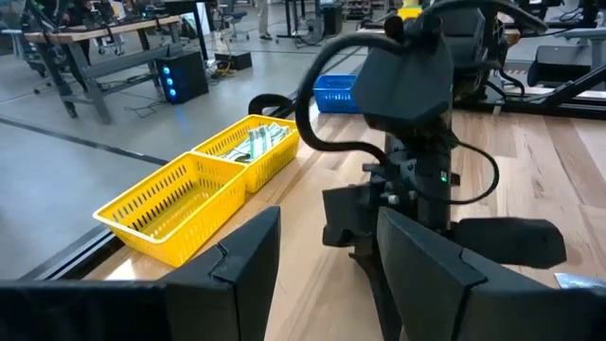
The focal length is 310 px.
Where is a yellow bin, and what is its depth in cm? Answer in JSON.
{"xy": [165, 217], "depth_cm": 41.3}
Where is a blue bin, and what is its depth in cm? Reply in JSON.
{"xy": [339, 103], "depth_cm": 67.8}
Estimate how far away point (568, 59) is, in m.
1.78
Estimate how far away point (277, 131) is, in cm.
51.9
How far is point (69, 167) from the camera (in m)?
2.35
